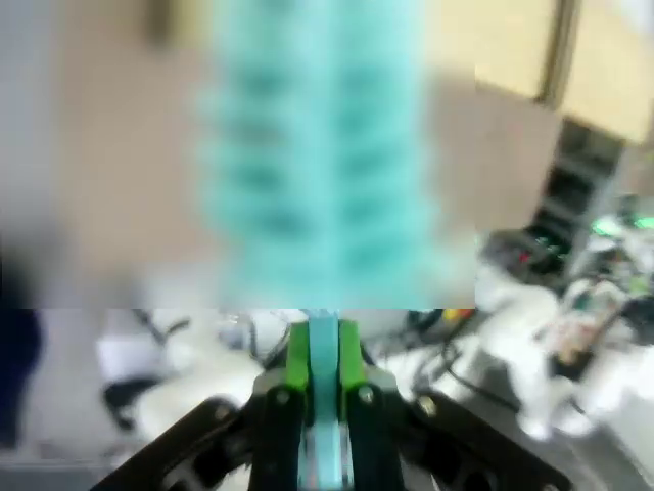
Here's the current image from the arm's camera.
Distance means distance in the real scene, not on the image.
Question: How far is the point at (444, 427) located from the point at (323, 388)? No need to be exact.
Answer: 0.05 m.

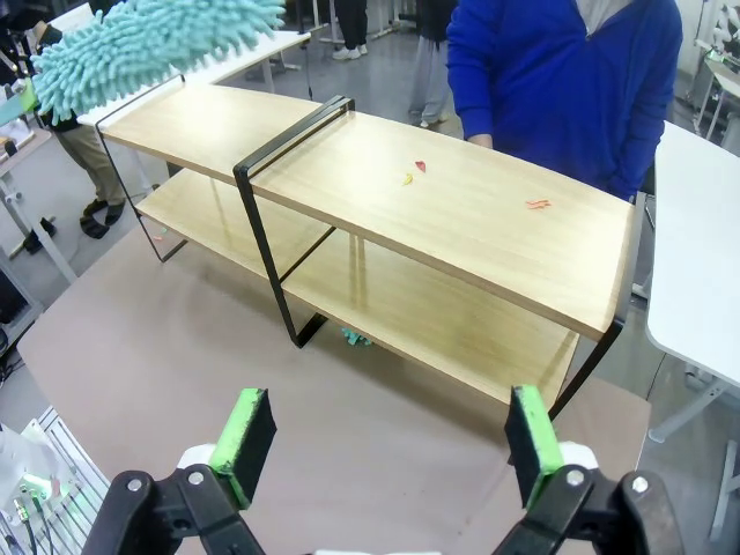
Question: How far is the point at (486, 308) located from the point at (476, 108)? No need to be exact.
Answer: 0.39 m.

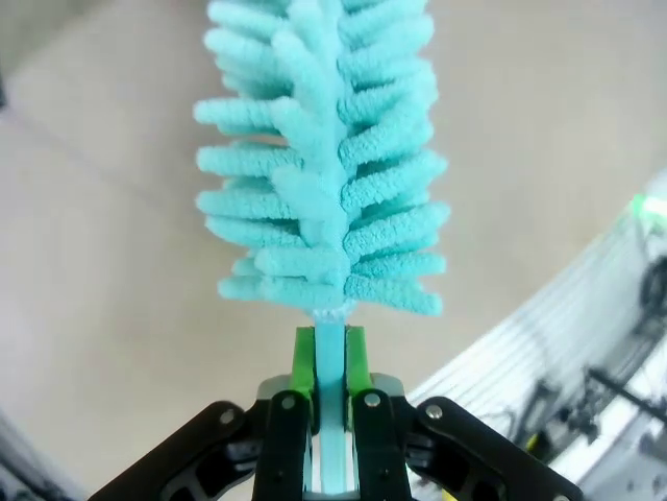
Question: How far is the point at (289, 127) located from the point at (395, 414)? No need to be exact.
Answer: 0.09 m.

